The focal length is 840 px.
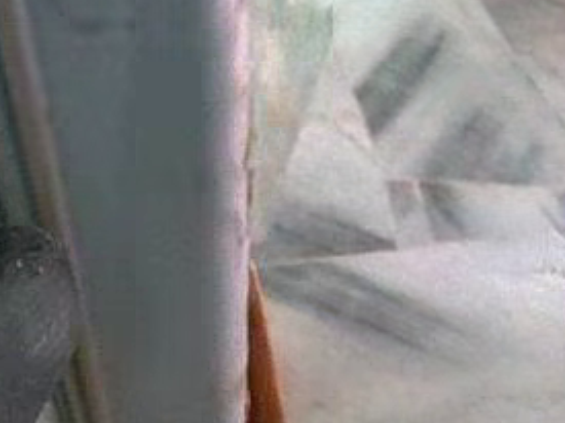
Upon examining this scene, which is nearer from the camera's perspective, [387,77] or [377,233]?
[377,233]

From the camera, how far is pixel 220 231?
0.377ft

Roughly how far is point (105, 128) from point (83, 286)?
2.6 cm

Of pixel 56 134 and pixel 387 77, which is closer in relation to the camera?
pixel 56 134

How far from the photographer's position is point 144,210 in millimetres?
107

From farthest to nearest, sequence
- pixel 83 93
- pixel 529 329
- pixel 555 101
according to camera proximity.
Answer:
pixel 555 101, pixel 529 329, pixel 83 93

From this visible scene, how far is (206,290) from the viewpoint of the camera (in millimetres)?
123

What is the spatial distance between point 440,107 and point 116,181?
1.22m

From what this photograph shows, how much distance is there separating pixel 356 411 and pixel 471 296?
0.23 meters

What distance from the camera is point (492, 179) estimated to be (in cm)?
118.3

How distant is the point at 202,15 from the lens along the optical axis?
9.0cm

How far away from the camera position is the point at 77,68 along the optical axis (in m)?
0.09

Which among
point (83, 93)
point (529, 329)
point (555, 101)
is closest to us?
point (83, 93)

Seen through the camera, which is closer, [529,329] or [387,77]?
[529,329]

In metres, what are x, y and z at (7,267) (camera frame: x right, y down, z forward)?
(-0.030, 0.006, 0.092)

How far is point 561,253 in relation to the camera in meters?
1.09

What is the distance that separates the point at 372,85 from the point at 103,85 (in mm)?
1242

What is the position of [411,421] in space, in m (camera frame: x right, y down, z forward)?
(0.139, 0.227, 0.900)

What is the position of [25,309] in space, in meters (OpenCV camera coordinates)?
(-0.029, 0.011, 0.093)

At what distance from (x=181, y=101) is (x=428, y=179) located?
1.09m

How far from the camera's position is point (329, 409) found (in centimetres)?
90.0

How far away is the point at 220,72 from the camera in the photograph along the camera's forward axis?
0.316 ft

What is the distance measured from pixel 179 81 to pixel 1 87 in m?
0.02
